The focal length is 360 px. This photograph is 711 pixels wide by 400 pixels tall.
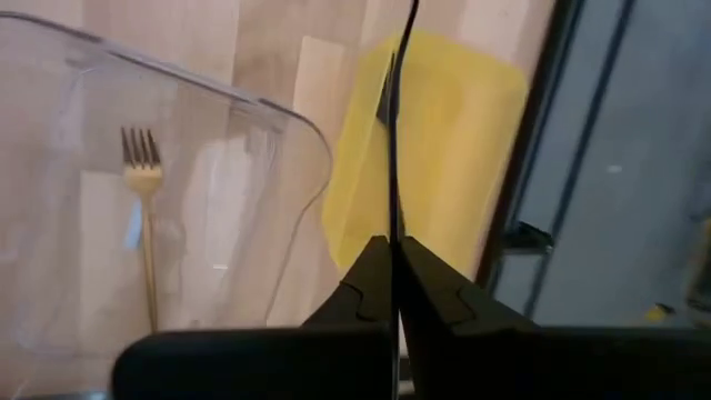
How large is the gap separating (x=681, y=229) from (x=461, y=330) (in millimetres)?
2013

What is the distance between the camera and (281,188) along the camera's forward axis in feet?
1.012

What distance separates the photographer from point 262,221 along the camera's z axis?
0.311 m

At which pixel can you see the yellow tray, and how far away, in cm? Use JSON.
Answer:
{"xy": [456, 146], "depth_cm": 36.3}

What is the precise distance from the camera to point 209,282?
30.9 cm

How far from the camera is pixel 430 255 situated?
0.296ft

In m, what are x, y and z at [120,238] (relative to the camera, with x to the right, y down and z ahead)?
(-0.177, 0.028, 0.272)

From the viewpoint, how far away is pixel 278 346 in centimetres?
3.5

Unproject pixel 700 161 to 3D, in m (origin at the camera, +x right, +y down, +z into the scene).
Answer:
(1.404, -0.162, 1.440)

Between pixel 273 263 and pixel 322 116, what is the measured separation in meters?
0.138

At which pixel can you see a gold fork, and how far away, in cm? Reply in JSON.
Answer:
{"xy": [140, 189], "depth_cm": 26.3}

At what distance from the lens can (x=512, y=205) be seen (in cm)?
40.1

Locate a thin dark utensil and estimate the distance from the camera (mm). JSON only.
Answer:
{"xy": [384, 109], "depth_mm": 321}

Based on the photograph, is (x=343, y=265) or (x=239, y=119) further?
(x=343, y=265)

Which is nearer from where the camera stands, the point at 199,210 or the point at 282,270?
the point at 199,210

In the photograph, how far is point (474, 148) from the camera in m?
0.373

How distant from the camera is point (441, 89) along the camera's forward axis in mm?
339

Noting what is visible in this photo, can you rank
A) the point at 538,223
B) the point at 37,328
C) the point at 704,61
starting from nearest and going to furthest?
the point at 37,328
the point at 538,223
the point at 704,61

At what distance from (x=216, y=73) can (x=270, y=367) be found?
27.1 centimetres

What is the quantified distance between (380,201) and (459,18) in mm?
182
